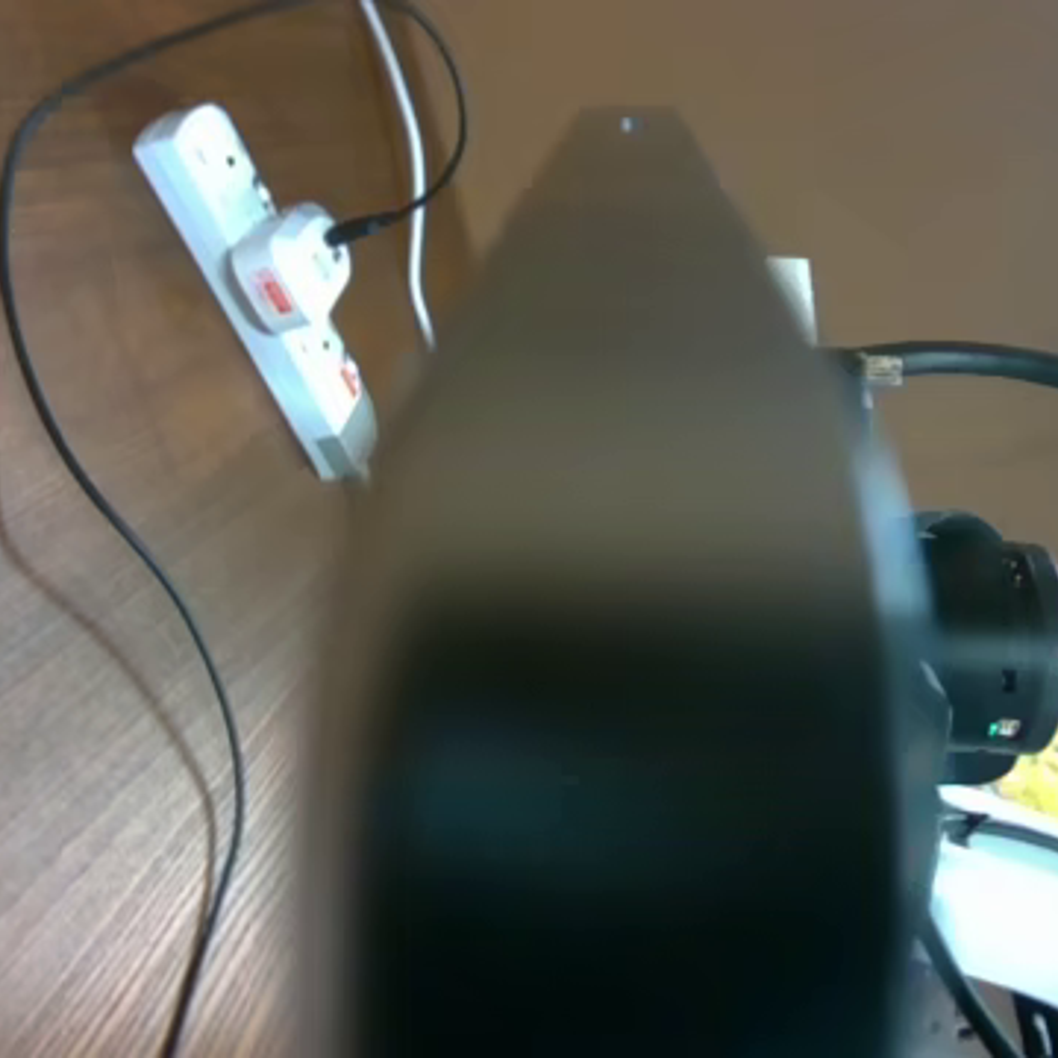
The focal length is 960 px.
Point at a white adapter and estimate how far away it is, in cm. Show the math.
Location: (277, 274)
Opposite edges: (187, 109), (375, 436)
Size in pixels = sqrt((375 - 187)^2 + (436 - 109)^2) = 377 px
Actual size: about 19.2 cm
Distance from the camera = focal length * actual size / size in pixels = 960 * 19.2 / 377 = 48.9 cm
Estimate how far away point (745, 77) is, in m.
0.72
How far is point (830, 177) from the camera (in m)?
0.75
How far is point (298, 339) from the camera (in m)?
0.50
